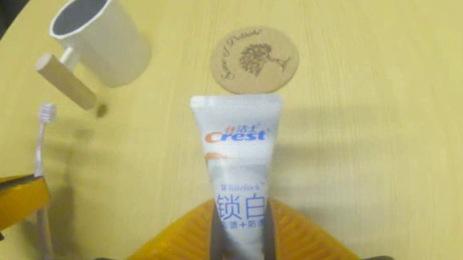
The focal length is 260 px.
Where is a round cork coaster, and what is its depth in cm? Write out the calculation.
Position in the image: (256, 51)
Edge pixels: (211, 59), (297, 59)
Apparent size = 297 − 211 = 86 px
Physical size ≈ 8.9 cm
Depth = focal length × physical size / apparent size = 260 × 8.9 / 86 = 26.9 cm
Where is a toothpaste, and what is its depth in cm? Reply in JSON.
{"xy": [238, 119], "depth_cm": 12.0}
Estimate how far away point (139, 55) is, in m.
0.261
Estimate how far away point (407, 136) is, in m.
0.197
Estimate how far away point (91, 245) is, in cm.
17.8
